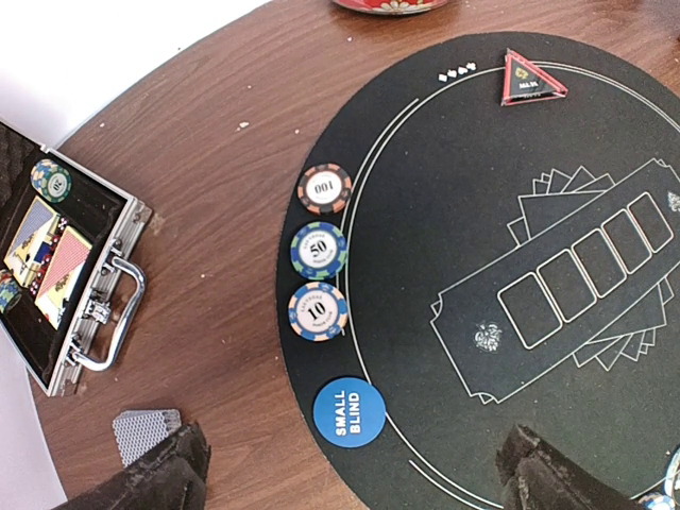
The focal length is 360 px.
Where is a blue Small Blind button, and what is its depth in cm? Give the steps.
Position in the image: (349, 412)
Edges: (313, 412), (386, 412)
Span in pixels = 386 - 313 = 73 px
Real span ≈ 4.9 cm
Distance = focal length × real span / span in pixels = 360 × 4.9 / 73 = 24.2 cm
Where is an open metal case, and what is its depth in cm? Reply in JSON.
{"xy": [81, 308], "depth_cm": 24.9}
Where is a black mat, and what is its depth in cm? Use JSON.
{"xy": [478, 191], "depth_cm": 25.2}
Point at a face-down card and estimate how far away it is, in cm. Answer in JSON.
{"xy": [146, 432], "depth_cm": 23.1}
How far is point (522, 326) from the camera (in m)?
0.22
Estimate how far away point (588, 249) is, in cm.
22.8
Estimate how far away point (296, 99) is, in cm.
30.0
